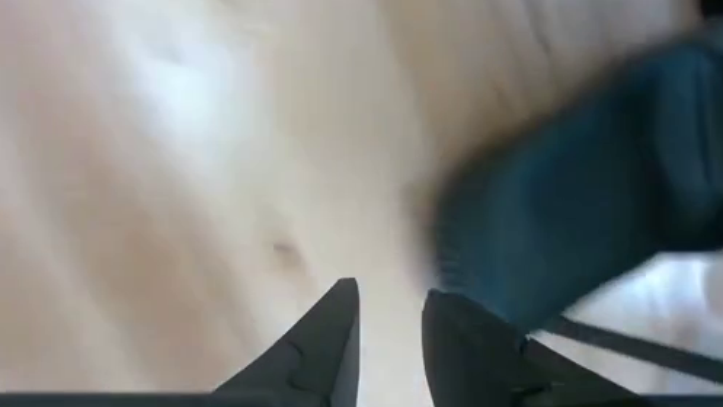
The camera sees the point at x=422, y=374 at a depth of 20 cm.
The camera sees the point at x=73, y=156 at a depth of 13 cm.
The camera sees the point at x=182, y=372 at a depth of 15 cm.
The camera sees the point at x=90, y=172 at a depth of 13 cm.
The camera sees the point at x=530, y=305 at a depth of 19 cm.
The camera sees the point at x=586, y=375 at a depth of 6 cm.
